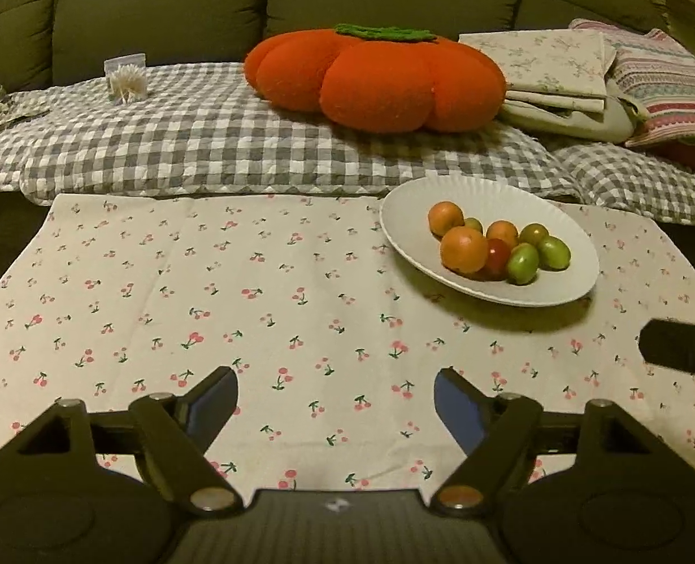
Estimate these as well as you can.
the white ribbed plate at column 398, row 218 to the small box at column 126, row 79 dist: 506mm
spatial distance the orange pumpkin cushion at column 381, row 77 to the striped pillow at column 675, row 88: 593mm
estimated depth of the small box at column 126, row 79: 550mm
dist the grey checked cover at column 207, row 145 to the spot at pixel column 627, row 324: 490mm
